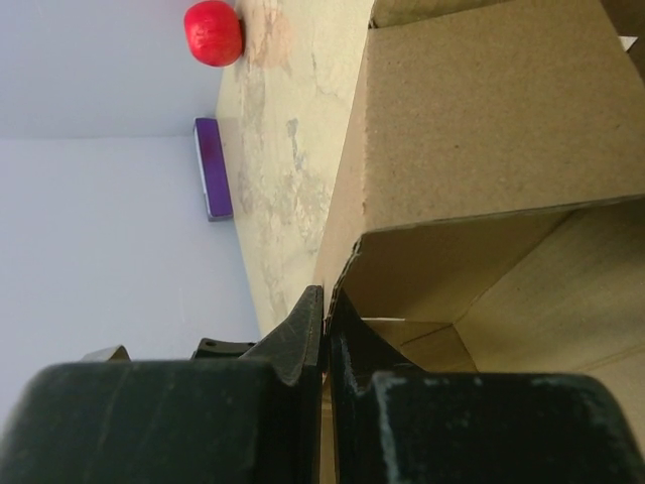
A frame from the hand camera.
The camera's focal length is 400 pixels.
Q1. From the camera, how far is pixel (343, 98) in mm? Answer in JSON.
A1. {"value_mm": 316}

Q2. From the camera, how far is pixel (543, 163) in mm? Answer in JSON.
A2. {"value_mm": 72}

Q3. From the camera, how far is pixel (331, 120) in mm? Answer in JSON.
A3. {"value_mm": 340}

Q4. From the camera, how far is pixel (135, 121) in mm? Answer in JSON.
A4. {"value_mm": 718}

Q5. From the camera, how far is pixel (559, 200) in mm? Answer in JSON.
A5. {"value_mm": 69}

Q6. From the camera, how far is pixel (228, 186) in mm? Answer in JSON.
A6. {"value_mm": 737}

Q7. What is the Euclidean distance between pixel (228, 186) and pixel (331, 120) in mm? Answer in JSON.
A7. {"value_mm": 441}

